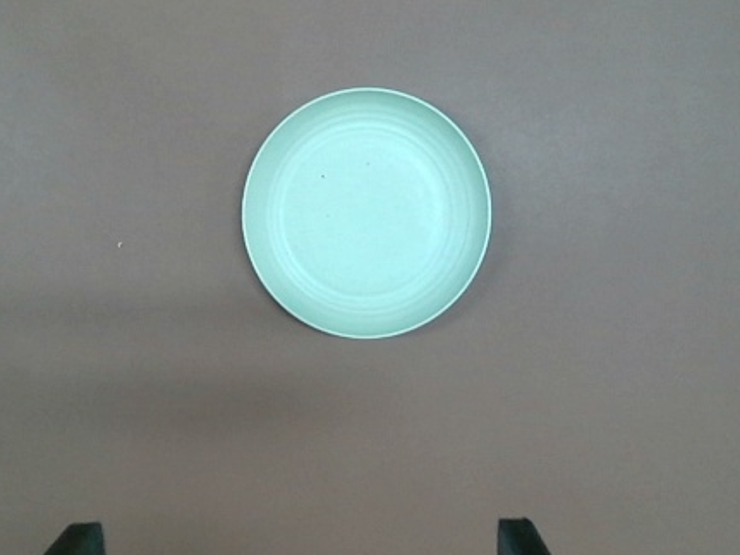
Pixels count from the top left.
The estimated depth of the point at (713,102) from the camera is 24.2 inches.
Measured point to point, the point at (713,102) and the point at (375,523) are 20.0 inches apart.
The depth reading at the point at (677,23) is 24.0 inches.
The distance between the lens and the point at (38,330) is 25.0 inches.
